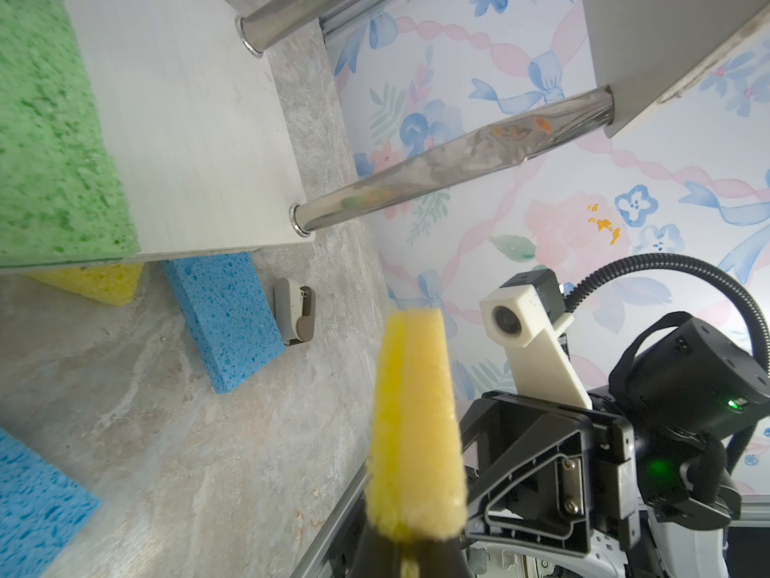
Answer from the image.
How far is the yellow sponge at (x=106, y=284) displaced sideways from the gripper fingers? About 19 centimeters left, I think.
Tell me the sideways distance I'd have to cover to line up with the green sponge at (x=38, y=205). Close to 14 centimeters left.
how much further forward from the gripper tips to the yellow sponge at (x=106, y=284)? About 12 centimeters, forward only.
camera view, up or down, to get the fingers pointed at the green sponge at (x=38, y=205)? Should be up.
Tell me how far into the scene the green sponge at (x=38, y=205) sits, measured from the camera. 13 centimeters or so.
